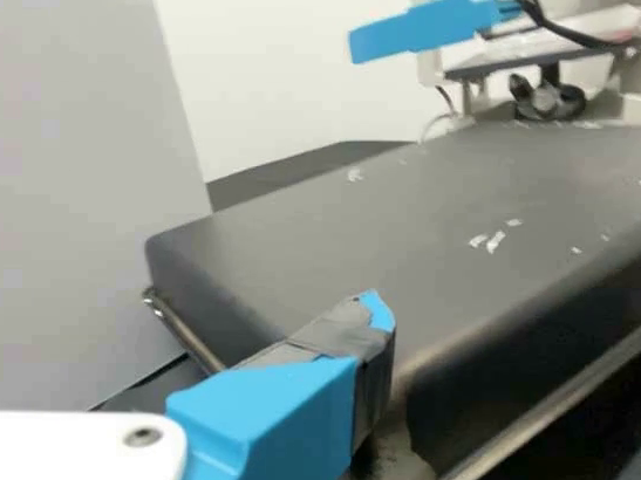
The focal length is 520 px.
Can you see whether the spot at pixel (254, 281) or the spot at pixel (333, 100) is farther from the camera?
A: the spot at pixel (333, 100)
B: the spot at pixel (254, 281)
A
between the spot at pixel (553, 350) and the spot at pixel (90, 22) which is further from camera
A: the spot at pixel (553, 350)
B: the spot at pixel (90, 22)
B
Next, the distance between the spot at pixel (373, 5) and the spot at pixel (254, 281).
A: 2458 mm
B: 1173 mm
B
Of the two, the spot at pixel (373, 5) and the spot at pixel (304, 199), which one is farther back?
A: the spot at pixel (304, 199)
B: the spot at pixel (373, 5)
B
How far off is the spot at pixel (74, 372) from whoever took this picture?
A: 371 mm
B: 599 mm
A
